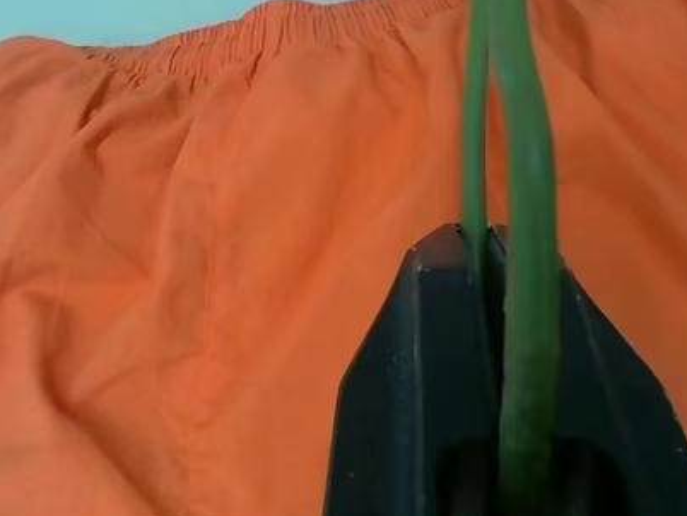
hey which is further back, point x=192, y=101 or point x=479, y=313
Point x=192, y=101

Point x=479, y=313 and point x=192, y=101: distance, in cm?
20.9 cm

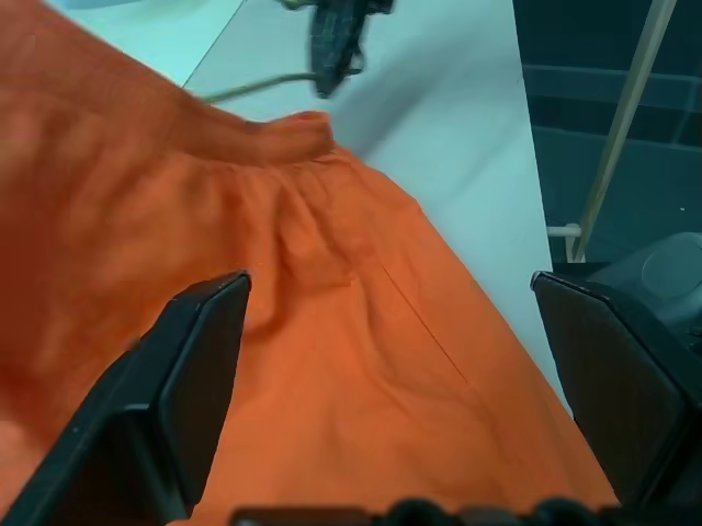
hey which is further back, point x=376, y=227 or point x=330, y=386
Point x=376, y=227

Point x=487, y=449 and point x=330, y=386: distance, in cm?
8.3 cm

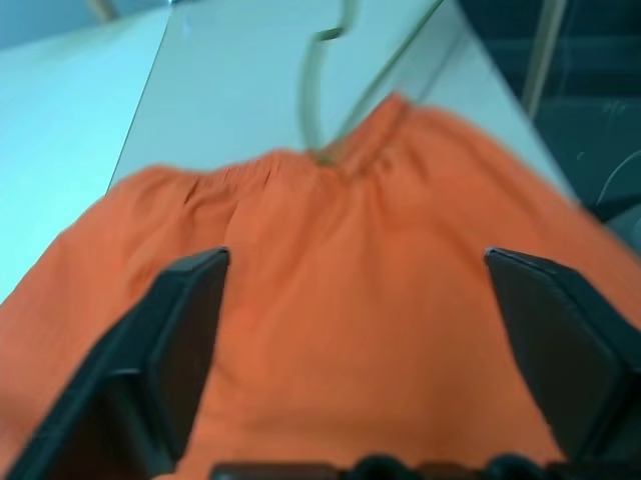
hey which is further back, point x=292, y=242 or point x=55, y=212
Point x=55, y=212

Point x=55, y=212 and point x=346, y=243: distance, in cm?
30.1 cm

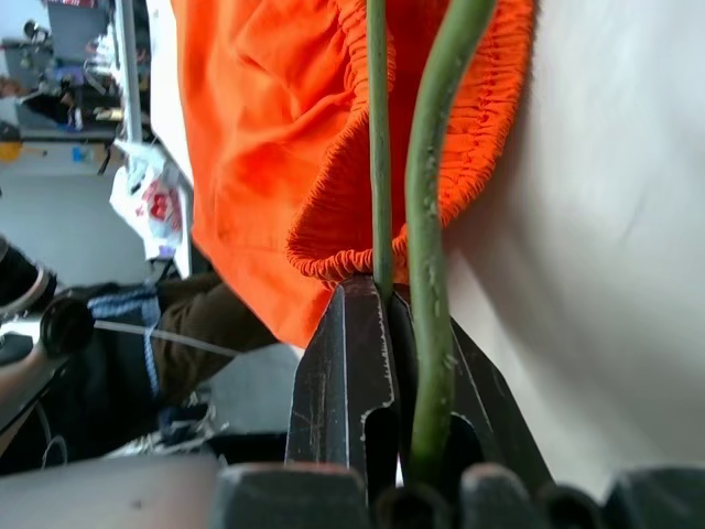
hey which is further back, point x=186, y=31 or point x=350, y=297
Point x=186, y=31

Point x=381, y=338 and point x=193, y=79: distance, in cm?
24.5 cm

